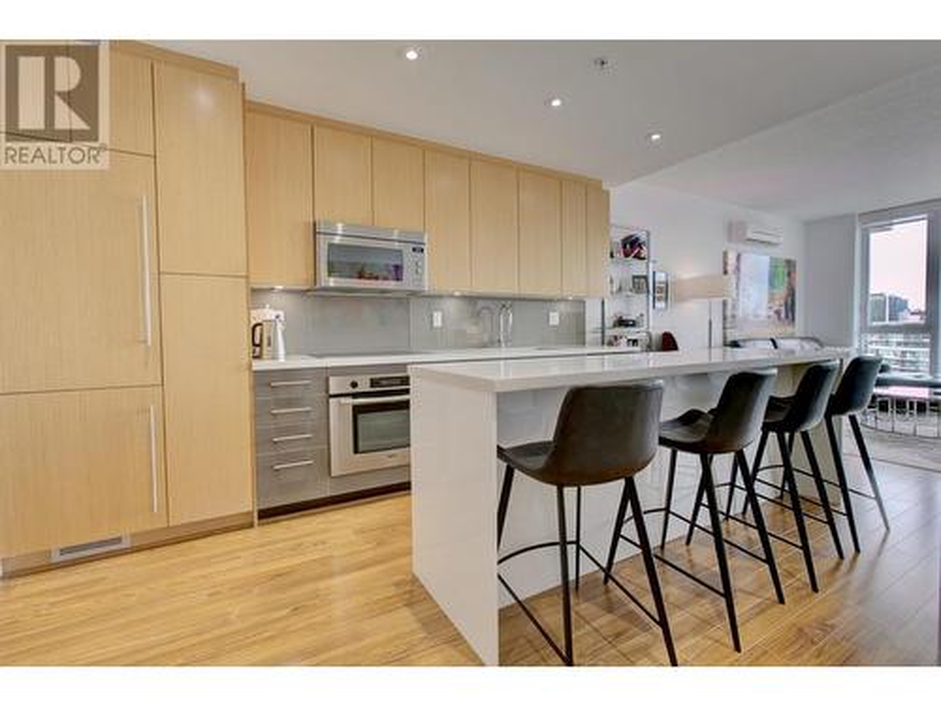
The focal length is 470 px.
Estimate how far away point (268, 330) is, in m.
2.891
